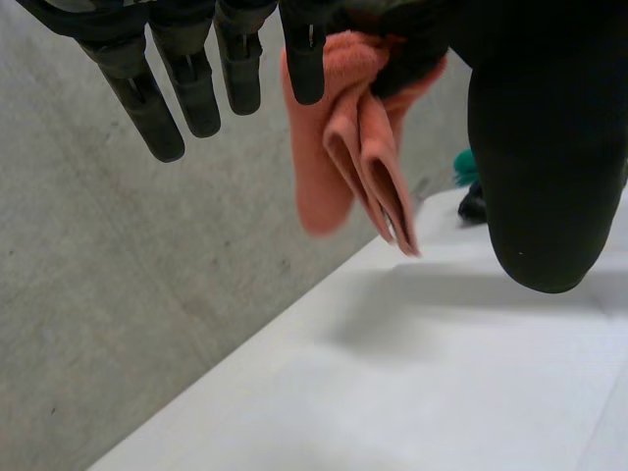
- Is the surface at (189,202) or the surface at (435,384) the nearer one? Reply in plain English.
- Between the surface at (189,202) and the surface at (435,384), the one that comes first in depth is the surface at (435,384).
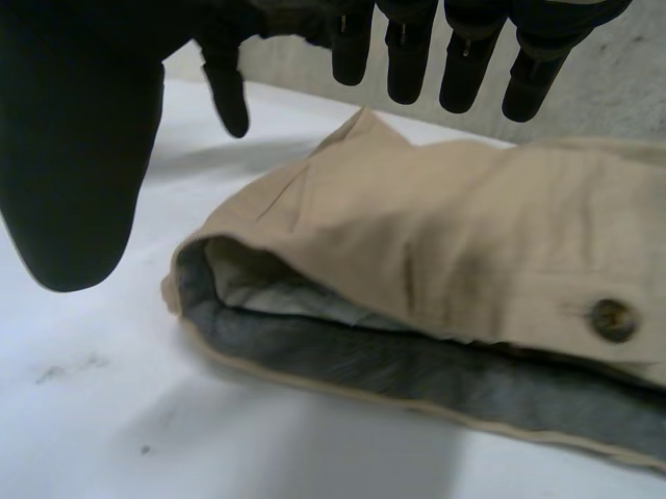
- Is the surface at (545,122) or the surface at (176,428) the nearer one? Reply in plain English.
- Between the surface at (545,122) and the surface at (176,428), the one that comes first in depth is the surface at (176,428).
